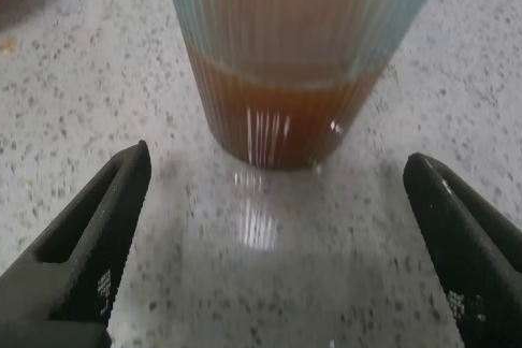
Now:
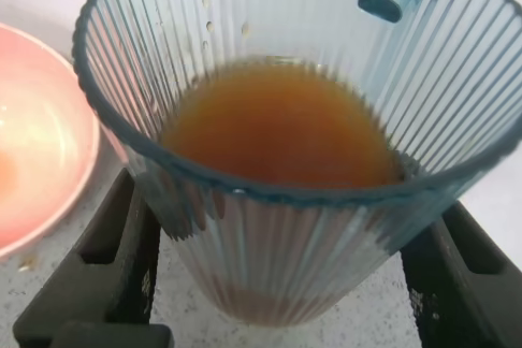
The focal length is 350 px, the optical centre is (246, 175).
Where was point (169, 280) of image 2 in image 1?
[167, 28]
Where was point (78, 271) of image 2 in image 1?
on the gripper
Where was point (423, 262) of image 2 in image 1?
on the gripper
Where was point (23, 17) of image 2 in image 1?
out of view
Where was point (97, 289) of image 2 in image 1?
on the gripper
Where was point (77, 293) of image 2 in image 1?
on the gripper
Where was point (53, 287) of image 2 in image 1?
on the gripper
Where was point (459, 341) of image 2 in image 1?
on the gripper
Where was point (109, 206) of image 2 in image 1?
on the gripper
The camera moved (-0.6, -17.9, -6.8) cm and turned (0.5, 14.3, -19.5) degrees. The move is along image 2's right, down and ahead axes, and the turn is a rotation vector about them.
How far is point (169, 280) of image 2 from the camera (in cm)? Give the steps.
Same point in image 1: (167, 28)
Lens distortion: small
Corrected for the turn = (167, 28) rotated by (-0.5, -14.3, 19.5) degrees = (130, -14)
Shift in y = -14 - 280 = -294 px
Pixels from centre = -14 - 175 = -189 px
Depth = (focal length × move down - pixels from centre × move ahead) / shift = (350 × (-17.9) - (-189) × (-6.8)) / (-294) = (-6265 - 1285.2) / (-294) = -7550.2 / (-294) = 25.7 cm
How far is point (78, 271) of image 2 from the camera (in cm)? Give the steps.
Same point in image 1: it moves with the camera, so can't triangulate
Depth ≈ 7.5 cm
